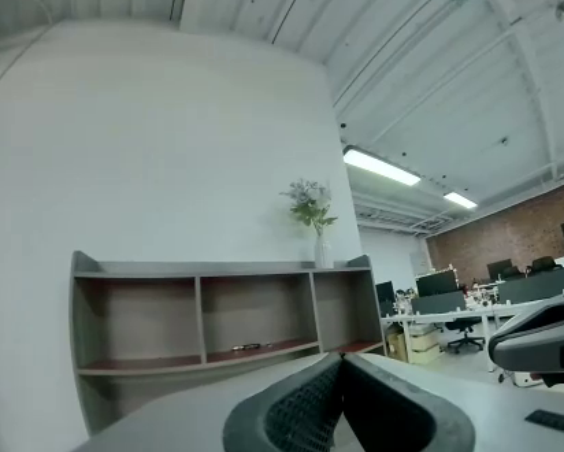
Measure the straight-line distance from the plant at (308, 211) to pixel (472, 262).
around 8.15m

Determine whether pixel (401, 196) is positioned at a distance of less than 3m from the camera.
no

What's the distance from my viewpoint to the plant at (308, 211)?
around 0.83m

How distant is pixel (311, 78) from pixel (518, 341)?
around 2.13m

